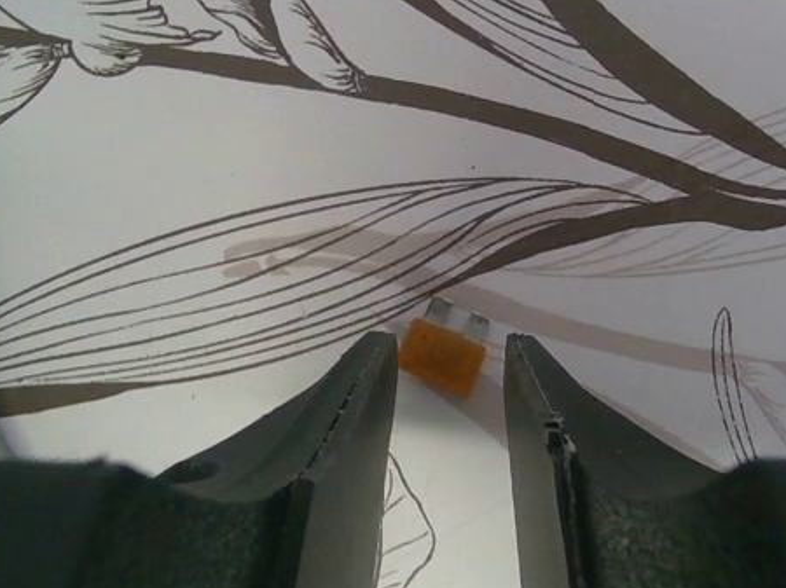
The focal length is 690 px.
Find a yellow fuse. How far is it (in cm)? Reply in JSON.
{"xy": [441, 355], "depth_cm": 15.9}
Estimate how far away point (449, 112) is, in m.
0.157
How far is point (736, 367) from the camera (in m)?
0.162
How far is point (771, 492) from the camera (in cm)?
3.4
